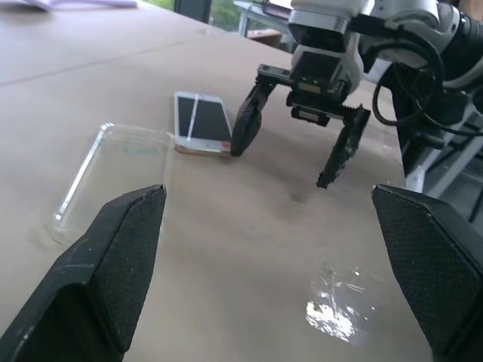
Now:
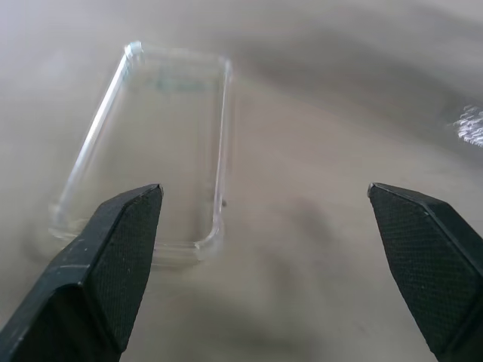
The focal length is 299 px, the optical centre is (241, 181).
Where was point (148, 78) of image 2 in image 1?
[117, 145]
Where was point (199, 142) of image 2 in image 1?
[152, 183]
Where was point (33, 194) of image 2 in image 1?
[41, 210]
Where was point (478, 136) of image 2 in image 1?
hidden
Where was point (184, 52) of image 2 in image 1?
[142, 129]
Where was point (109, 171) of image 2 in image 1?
[92, 198]
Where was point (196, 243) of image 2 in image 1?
hidden
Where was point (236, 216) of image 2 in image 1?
[175, 224]
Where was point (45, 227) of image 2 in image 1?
[51, 228]
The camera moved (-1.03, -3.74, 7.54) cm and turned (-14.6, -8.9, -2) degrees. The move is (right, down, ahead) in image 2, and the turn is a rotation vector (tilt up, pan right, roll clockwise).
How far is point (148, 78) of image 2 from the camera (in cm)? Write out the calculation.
In image 1: (117, 145)
Lens distortion: small
With the camera's turn undone = (117, 145) rotated by (14.6, 8.9, 2) degrees = (165, 64)
Shift in x = 165 - 148 = 17 px
Pixels from centre = 165 - 241 = -76 px
Depth = (focal length · move right - pixels from centre · move ahead) / shift = (299 · (-1.03) - (-76) · 7.54) / 17 = (-307.97 - (-573.04)) / 17 = 265.07 / 17 = 15.6 cm
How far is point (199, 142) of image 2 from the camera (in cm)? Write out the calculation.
In image 1: (152, 183)
Lens distortion: small
With the camera's turn undone = (152, 183) rotated by (14.6, 8.9, 2) degrees = (200, 104)
Shift in y = 104 - 142 = -38 px
Pixels from centre = 104 - 181 = -77 px
Depth = (focal length · move down - pixels from centre · move ahead) / shift = (299 · (-3.74) - (-77) · 7.54) / (-38) = (-1118.26 - (-580.58)) / (-38) = -537.68 / (-38) = 14.1 cm
